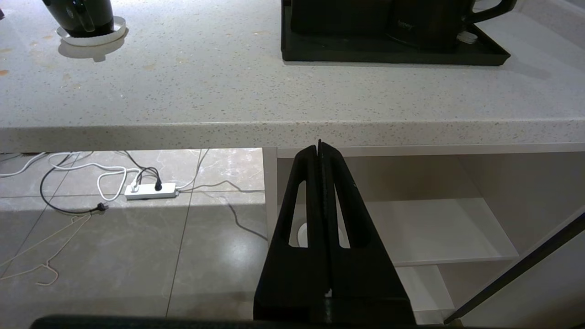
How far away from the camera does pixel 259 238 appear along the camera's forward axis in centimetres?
113.5

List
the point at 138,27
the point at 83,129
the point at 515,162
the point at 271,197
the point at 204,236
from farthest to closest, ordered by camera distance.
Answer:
1. the point at 204,236
2. the point at 515,162
3. the point at 138,27
4. the point at 271,197
5. the point at 83,129

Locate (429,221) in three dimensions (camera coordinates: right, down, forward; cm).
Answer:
(31.7, 13.3, 69.4)

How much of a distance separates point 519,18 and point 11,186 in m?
1.876

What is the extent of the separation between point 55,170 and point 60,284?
58.7 cm

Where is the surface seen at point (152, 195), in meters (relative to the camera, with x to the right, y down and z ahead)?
(-0.613, 0.131, 1.257)

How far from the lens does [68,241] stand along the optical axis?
3.636 ft

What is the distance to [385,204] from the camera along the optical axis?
0.723 meters

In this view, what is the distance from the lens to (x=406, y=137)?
366 millimetres

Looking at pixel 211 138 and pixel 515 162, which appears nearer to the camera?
pixel 211 138

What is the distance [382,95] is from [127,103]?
1.043ft

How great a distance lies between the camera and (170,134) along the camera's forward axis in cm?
33.2

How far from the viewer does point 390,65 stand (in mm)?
441

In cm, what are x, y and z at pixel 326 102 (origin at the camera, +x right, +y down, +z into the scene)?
(3.9, -7.8, 36.5)

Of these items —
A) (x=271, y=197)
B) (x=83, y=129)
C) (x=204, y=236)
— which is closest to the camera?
(x=83, y=129)

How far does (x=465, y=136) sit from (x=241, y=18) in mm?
435

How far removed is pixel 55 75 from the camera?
39.5 centimetres

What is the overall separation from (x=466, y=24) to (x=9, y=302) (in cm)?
147.4

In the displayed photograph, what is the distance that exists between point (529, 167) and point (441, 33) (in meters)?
0.382

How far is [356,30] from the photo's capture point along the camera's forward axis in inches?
19.42

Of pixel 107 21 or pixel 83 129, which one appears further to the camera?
pixel 107 21

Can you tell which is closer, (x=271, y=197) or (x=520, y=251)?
(x=271, y=197)

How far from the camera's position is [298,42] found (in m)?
0.482
